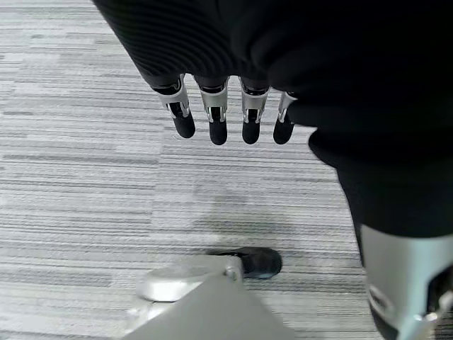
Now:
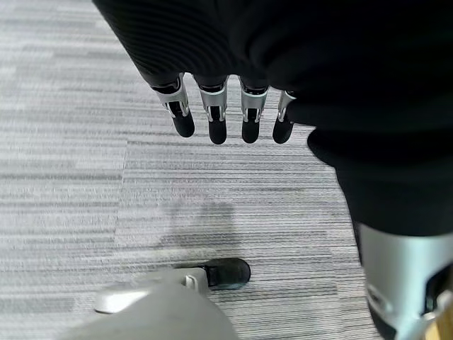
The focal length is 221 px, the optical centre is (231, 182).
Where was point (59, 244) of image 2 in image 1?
[99, 222]
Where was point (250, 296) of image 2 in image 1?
[281, 287]
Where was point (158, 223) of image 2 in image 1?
[192, 208]
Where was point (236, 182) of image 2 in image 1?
[269, 171]
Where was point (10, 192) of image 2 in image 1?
[56, 172]
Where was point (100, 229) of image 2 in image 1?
[138, 210]
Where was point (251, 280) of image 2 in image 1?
[282, 271]
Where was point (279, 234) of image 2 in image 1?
[313, 226]
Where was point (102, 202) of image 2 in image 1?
[139, 186]
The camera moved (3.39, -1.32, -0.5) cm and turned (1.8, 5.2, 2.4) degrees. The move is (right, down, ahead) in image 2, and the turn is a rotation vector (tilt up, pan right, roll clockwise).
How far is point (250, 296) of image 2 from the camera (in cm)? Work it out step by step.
Same point in image 1: (281, 287)
Lens distortion: small
With the camera's turn undone = (281, 287) rotated by (-1.8, -5.2, -2.4) degrees = (265, 292)
Parallax in x = 265 - 250 = 15 px
Pixels from centre = 265 - 231 = 34 px
Depth = (focal length * move right - pixels from centre * move ahead) / parallax = (221 * 3.39 - 34 * (-0.5)) / 15 = (749.19 - (-17)) / 15 = 766.19 / 15 = 51.1 cm
